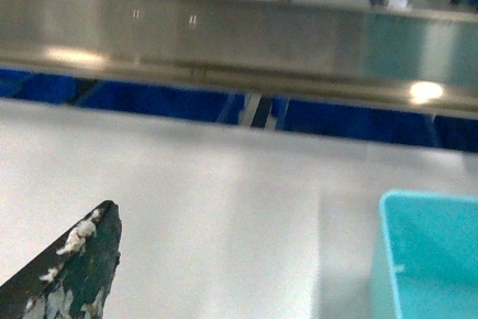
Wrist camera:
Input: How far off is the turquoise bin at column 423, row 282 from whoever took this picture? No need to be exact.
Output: 37 centimetres
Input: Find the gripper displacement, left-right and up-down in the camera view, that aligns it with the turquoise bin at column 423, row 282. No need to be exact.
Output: 12 centimetres right / 24 centimetres down
